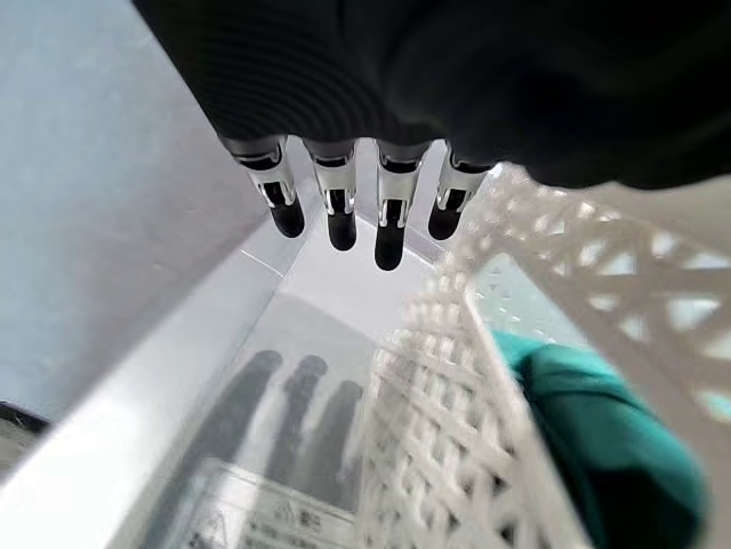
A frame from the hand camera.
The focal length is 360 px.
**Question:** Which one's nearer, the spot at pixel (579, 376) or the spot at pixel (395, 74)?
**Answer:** the spot at pixel (395, 74)

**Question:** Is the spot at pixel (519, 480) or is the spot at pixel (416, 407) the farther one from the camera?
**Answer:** the spot at pixel (416, 407)

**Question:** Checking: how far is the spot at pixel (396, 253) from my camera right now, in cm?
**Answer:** about 16.9 centimeters

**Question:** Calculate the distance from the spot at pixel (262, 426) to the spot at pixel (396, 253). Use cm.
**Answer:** about 9.7 centimeters

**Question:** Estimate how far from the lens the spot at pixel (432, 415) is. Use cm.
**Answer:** about 12.9 centimeters

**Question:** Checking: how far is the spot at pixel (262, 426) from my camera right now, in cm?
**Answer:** about 15.2 centimeters

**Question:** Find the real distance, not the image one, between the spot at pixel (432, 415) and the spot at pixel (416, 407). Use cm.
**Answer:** about 1.4 centimeters

